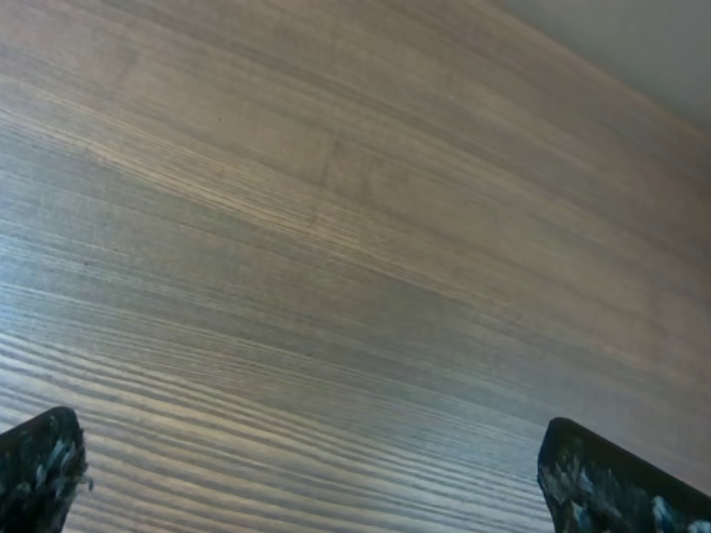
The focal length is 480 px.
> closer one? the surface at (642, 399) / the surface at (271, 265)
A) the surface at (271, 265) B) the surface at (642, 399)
A)
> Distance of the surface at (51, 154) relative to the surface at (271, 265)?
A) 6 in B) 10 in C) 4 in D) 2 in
A)
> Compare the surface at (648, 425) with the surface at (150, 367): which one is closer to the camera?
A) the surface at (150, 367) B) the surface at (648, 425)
A)
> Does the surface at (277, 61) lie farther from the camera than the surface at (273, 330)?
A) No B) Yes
B)
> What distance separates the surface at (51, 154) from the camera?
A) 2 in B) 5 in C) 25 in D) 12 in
D)
